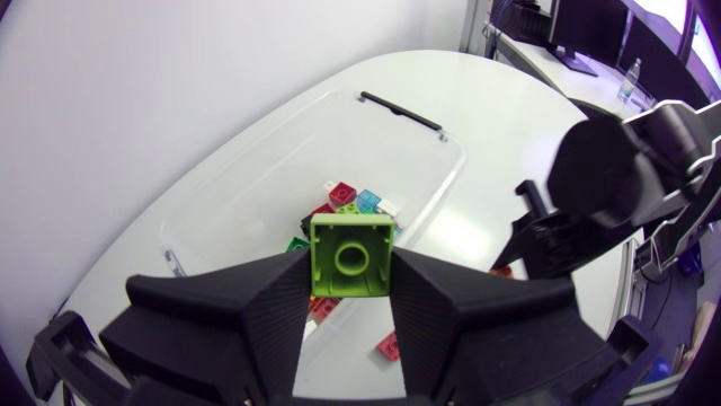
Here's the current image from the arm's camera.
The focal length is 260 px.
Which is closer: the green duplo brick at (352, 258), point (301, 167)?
the green duplo brick at (352, 258)

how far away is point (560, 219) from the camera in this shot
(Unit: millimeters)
about 148 mm

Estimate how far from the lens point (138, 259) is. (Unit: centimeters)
about 35.3 cm

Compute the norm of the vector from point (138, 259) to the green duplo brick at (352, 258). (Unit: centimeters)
about 49.9 cm

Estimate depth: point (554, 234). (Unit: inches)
about 5.6 in

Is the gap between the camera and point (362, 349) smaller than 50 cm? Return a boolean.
true

